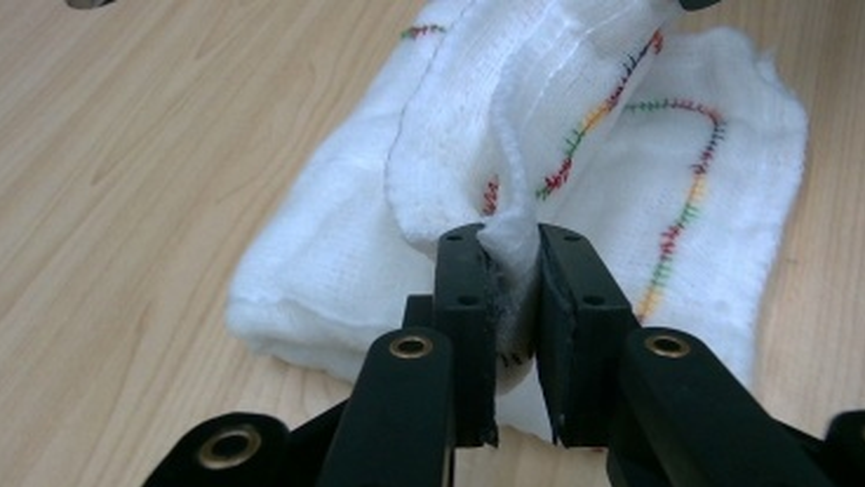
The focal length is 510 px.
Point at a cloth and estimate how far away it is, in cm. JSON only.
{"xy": [591, 123], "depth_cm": 11.9}
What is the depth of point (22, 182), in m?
0.215
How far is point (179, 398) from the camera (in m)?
0.157
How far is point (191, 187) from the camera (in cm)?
19.9
